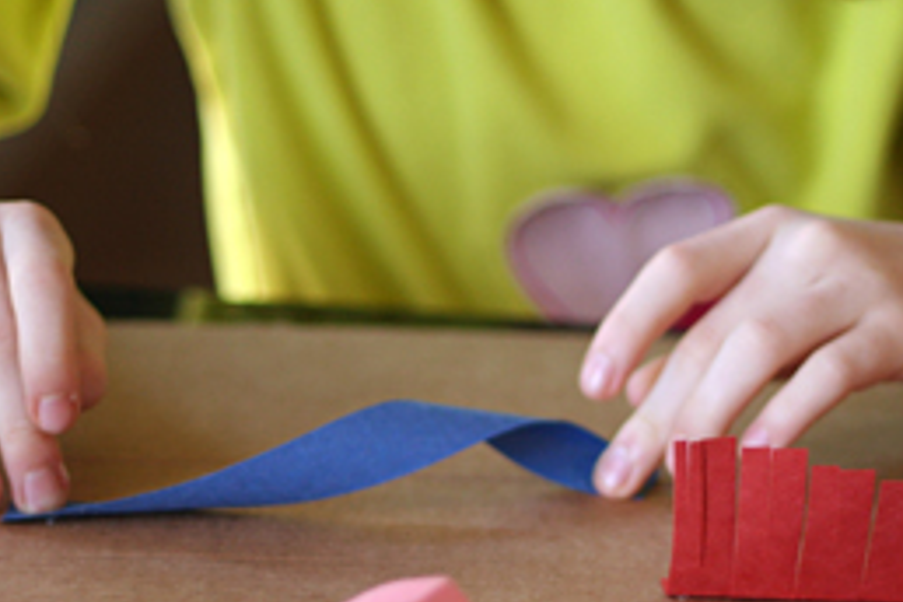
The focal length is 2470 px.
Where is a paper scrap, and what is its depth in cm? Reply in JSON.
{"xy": [362, 456], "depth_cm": 57.3}
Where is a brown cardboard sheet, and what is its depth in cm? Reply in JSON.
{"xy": [505, 523], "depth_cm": 56.8}
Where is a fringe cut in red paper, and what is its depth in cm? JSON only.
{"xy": [894, 533], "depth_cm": 52.4}
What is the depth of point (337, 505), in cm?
57.4
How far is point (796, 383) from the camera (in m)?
0.593
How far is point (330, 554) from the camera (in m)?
0.547
